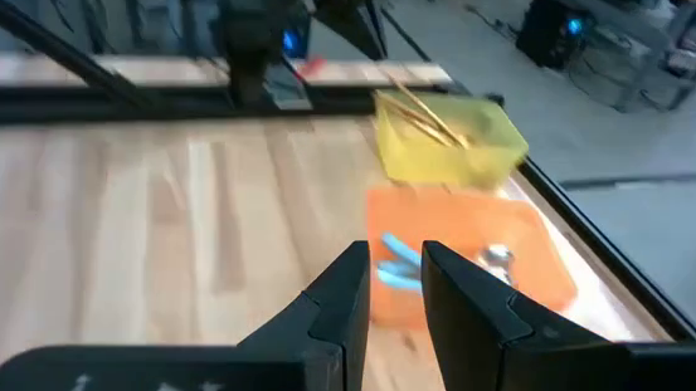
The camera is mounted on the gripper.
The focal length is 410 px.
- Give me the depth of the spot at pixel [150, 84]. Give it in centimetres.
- The spot at pixel [150, 84] sits about 62.1 cm away.
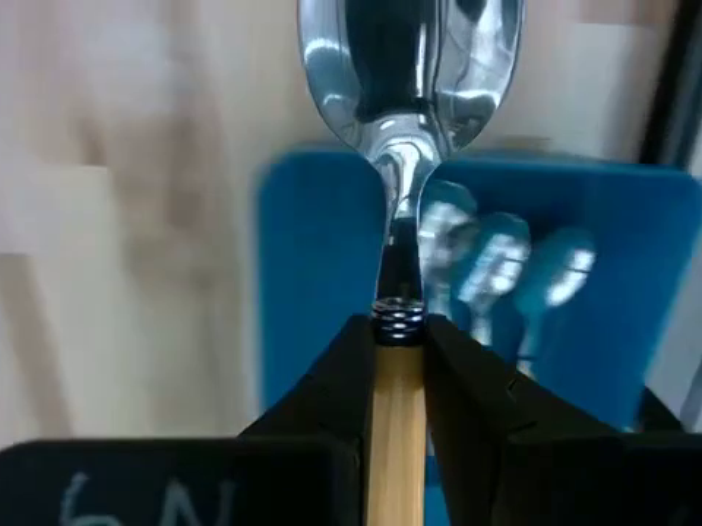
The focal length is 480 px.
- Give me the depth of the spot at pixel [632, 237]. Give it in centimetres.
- The spot at pixel [632, 237] sits about 25.2 cm away.
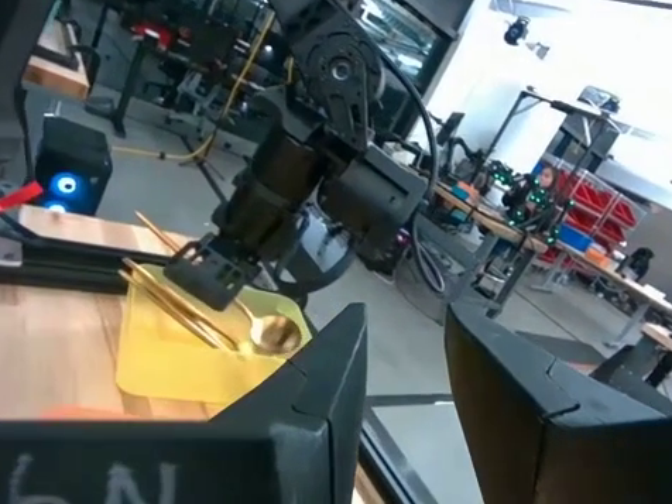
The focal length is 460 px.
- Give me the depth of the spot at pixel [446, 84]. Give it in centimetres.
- The spot at pixel [446, 84] sits about 525.7 cm away.
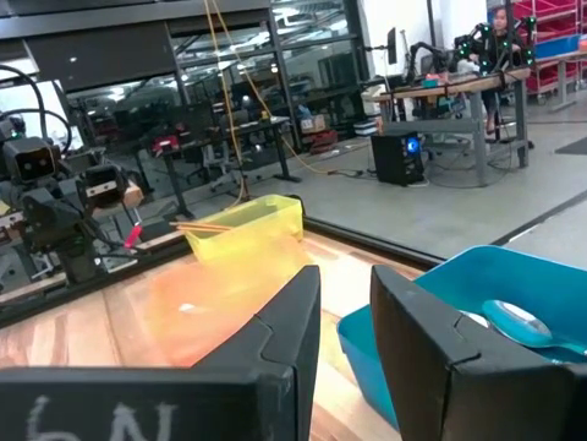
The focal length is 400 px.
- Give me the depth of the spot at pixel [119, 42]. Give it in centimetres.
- The spot at pixel [119, 42] sits about 419.4 cm away.
